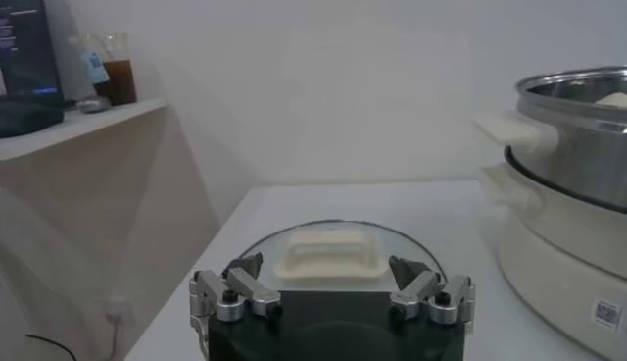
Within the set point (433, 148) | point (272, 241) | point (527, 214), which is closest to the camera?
point (527, 214)

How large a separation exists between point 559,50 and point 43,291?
142.0cm

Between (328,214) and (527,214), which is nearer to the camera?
(527,214)

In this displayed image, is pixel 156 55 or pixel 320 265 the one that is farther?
pixel 156 55

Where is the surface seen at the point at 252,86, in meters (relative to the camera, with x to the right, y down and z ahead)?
(-0.123, -0.185, 0.630)

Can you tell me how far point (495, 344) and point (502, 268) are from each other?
0.105 meters

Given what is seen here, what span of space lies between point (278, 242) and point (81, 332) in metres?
0.971

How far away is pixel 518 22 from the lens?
20.44 inches

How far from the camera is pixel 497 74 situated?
0.553 metres

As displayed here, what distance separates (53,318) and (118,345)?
22.6 centimetres

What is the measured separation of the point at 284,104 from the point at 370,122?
0.171 metres

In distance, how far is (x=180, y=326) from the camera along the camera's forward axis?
1.224 ft

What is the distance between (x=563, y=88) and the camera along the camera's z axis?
0.369 metres

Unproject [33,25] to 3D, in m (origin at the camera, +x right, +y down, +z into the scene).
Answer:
(-0.556, -0.309, 0.632)

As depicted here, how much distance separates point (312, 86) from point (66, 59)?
525 mm

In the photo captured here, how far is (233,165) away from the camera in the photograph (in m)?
0.699

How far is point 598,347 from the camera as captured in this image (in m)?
0.274

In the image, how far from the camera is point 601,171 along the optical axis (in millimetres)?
238

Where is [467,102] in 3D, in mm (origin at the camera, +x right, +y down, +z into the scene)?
(275, -143, 578)

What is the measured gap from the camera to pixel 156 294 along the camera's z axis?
35.25 inches

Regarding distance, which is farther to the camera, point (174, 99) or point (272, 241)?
point (174, 99)

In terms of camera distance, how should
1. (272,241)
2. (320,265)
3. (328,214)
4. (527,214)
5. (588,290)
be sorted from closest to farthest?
(588,290), (527,214), (320,265), (272,241), (328,214)

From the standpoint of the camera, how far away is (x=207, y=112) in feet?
2.176
